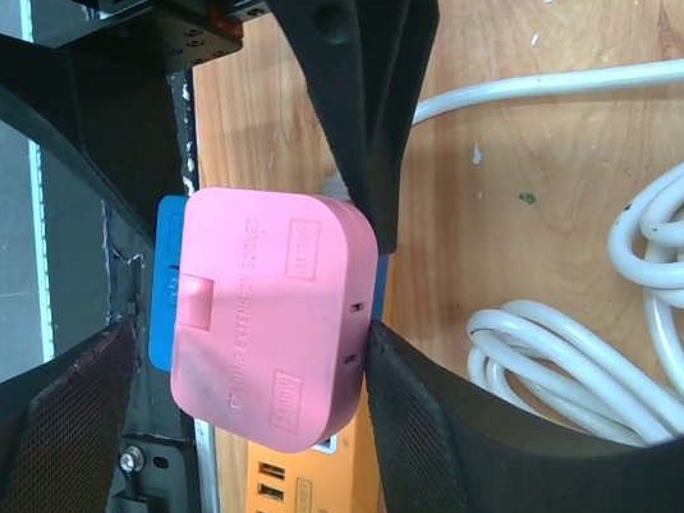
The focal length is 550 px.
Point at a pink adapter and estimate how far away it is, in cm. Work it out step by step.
Location: (276, 248)
Endpoints: (261, 445), (285, 194)
Apparent size = sqrt((285 - 261)**2 + (445 - 194)**2) = 252 px
Actual size ~ 6.4 cm
Distance from the camera = focal length * actual size / apparent size = 550 * 6.4 / 252 = 14.0 cm
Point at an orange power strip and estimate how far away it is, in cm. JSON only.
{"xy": [313, 486], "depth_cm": 22.0}
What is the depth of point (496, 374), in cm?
20.1
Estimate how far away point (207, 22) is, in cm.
17.8
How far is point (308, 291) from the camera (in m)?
0.13
